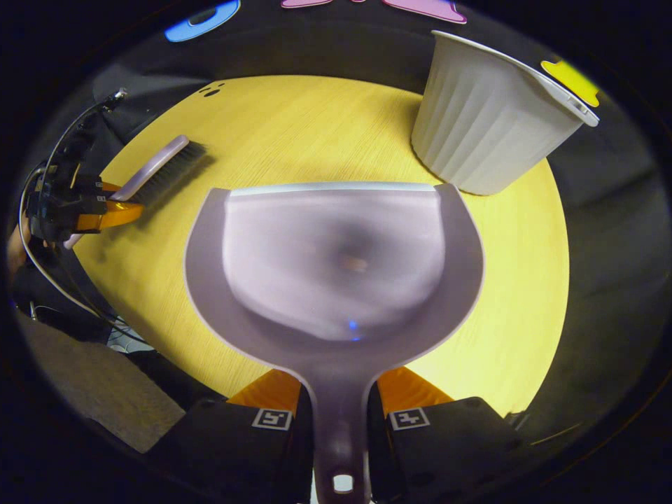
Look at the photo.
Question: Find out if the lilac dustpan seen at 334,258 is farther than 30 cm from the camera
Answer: No.

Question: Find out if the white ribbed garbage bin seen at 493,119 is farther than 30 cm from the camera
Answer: No.

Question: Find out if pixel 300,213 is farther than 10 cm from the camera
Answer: Yes.

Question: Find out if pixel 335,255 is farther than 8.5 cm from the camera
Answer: Yes.

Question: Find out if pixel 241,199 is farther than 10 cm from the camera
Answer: Yes.

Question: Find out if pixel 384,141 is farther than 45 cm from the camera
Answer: No.

